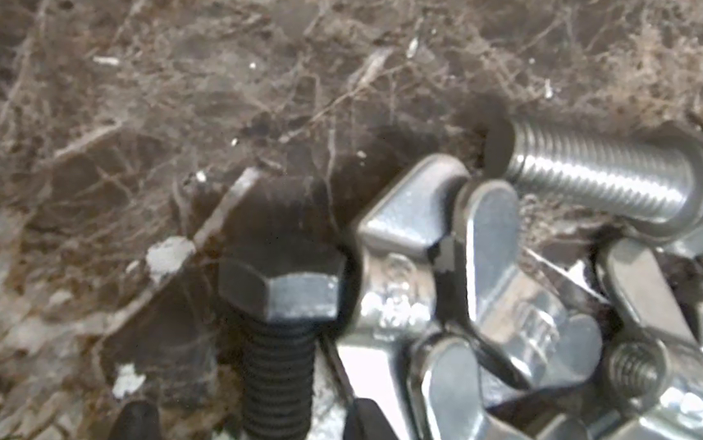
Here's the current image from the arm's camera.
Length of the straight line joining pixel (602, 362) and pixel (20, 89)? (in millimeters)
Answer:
Around 143 millimeters, point to point.
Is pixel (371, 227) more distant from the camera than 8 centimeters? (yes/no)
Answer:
yes
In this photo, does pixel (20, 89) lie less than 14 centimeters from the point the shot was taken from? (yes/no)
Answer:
yes
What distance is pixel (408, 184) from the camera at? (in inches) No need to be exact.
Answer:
It's roughly 5 inches from the lens.
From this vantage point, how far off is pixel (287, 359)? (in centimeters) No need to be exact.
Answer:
It's 11 centimeters away.
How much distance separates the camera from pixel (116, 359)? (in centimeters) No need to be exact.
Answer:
Pixel (116, 359) sits about 11 centimeters away.
